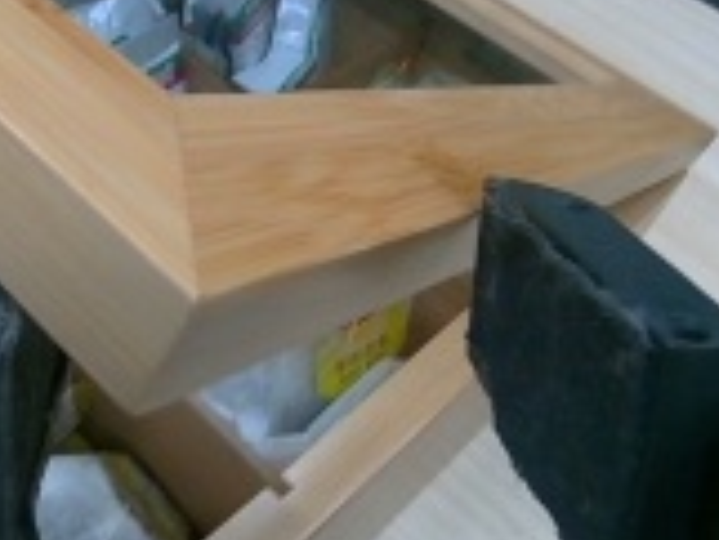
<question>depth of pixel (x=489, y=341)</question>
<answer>Pixel (x=489, y=341) sits about 0.095 m away.</answer>
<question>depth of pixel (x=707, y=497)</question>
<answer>Pixel (x=707, y=497) sits about 0.076 m away.</answer>
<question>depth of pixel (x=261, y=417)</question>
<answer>Pixel (x=261, y=417) sits about 0.203 m away.</answer>
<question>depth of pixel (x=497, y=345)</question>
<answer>Pixel (x=497, y=345) sits about 0.093 m away.</answer>
